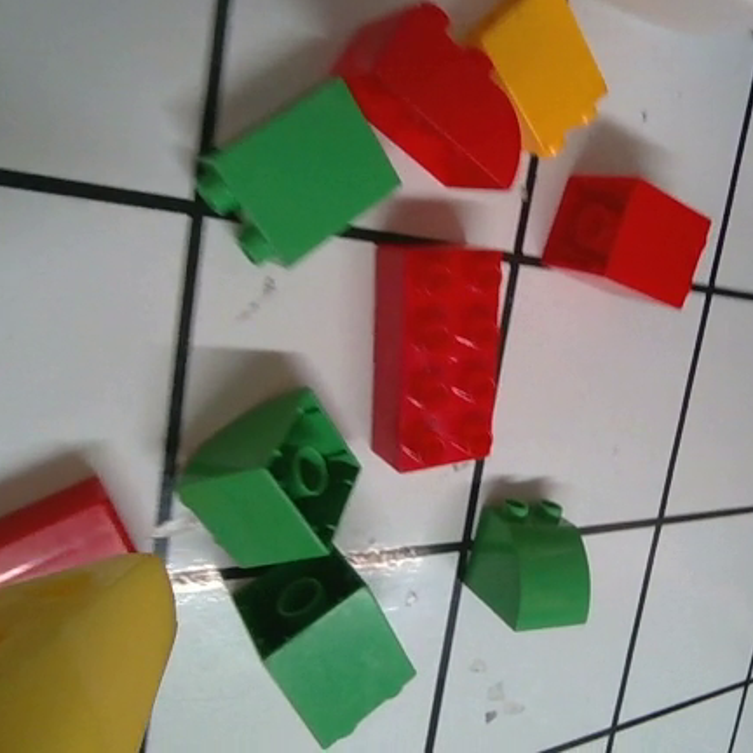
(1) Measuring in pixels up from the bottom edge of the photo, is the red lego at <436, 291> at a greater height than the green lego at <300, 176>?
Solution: No.
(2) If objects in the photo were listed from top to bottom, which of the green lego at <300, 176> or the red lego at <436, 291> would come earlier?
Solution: The green lego.
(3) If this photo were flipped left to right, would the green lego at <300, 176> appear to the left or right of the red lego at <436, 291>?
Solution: Right.
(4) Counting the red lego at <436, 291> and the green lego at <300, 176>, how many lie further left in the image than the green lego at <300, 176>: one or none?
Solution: None.
